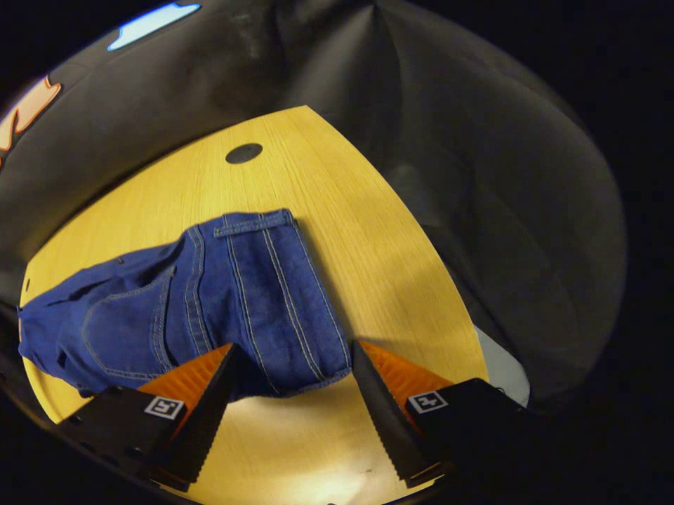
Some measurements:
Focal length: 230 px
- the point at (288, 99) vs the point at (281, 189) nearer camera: point at (281, 189)
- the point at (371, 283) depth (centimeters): 19.7
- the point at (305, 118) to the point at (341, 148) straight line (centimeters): 13.4
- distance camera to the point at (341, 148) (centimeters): 30.6
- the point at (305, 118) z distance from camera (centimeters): 35.5
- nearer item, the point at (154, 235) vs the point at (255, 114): point at (154, 235)
